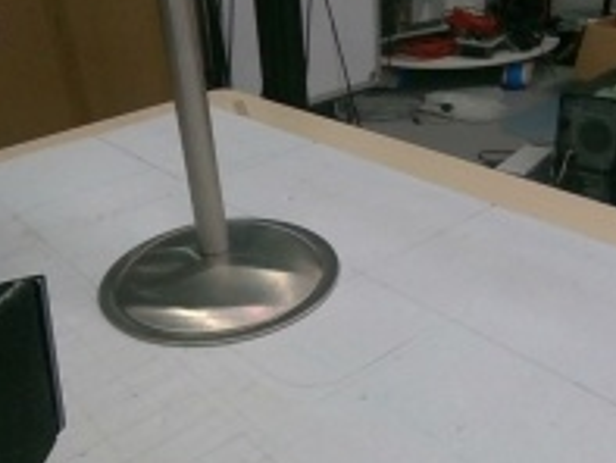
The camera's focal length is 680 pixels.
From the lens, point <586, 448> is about 0.274 m away.
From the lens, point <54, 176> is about 0.600 m away.
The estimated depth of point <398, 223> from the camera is 0.470 m.
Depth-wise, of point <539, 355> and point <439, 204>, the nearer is point <539, 355>.
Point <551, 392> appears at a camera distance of 0.306 m.
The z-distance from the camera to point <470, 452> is 0.277 m.
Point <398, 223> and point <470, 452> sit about 0.216 m from each other.
